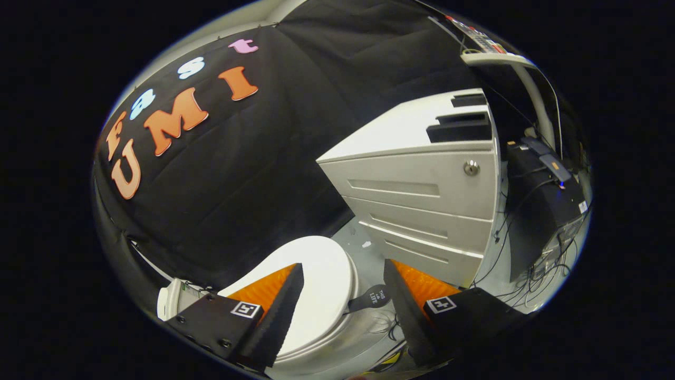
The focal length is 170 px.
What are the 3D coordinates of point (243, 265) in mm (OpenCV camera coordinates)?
(-790, 618, 1103)

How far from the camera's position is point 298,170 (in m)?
1.148

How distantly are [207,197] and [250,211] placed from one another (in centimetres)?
31.7

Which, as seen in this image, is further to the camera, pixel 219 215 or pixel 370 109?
pixel 370 109

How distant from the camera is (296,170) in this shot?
1139mm

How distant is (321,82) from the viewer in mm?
1003

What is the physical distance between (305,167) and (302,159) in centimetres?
6.2

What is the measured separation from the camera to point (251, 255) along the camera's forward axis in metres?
1.121

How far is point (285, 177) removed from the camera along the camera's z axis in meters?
1.107

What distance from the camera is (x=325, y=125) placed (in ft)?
3.768

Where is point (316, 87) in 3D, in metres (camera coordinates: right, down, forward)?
(-0.192, -0.904, 1.003)

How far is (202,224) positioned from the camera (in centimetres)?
84.6

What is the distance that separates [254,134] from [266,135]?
80mm

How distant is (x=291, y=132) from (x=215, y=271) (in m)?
1.393

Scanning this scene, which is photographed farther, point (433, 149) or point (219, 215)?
point (219, 215)

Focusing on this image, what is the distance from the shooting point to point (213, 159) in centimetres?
78.7
